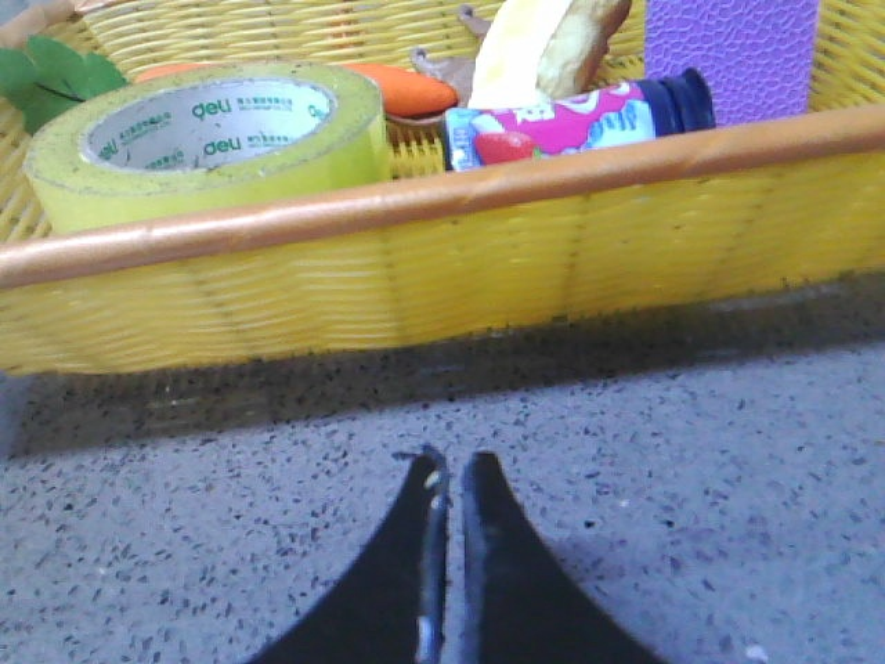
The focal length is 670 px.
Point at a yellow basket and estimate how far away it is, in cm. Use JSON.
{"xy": [751, 208], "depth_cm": 15.6}
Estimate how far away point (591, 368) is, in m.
0.195
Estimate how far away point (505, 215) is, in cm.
14.4
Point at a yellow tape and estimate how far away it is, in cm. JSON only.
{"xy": [226, 134], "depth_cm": 26.4}
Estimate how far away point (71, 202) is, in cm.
18.7
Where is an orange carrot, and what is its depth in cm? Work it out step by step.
Location: (410, 93)
Edges: (392, 114), (403, 70)
Size in pixels = sqrt((403 - 392)**2 + (114 - 70)**2) = 45 px
Actual size ~ 2.0 cm
Distance from the camera = focal length * actual size / size in pixels = 670 * 2.0 / 45 = 29.8 cm
